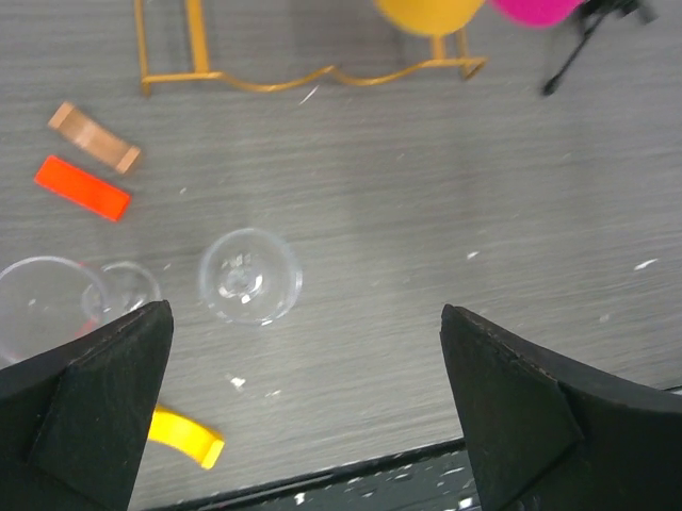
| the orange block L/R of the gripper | left |
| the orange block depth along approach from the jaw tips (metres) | 0.231 |
